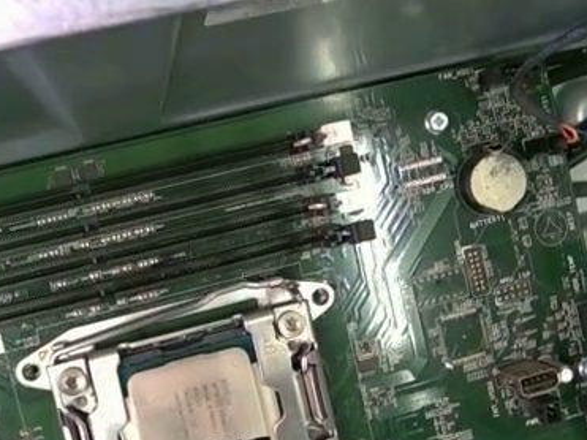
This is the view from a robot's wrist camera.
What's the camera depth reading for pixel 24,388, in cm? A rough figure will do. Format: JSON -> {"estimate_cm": 18}
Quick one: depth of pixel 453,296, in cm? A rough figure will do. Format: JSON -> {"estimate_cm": 22}
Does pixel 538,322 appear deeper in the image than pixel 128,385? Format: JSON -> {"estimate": true}
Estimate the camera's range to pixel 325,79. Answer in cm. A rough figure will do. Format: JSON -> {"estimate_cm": 18}
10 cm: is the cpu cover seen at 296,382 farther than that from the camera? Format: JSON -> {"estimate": true}
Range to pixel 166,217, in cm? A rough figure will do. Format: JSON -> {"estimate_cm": 19}
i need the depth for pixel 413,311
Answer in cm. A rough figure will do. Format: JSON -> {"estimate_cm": 22}
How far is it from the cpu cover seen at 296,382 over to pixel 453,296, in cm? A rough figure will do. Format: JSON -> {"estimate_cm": 6}
